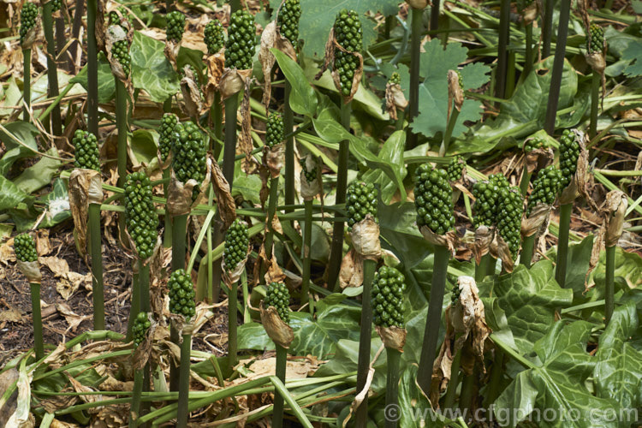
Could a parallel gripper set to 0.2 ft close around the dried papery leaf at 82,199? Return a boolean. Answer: true
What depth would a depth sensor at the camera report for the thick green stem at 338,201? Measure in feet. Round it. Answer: 4 ft
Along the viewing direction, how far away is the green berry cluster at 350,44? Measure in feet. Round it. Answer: 4 ft
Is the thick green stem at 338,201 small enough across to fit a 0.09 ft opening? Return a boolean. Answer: true
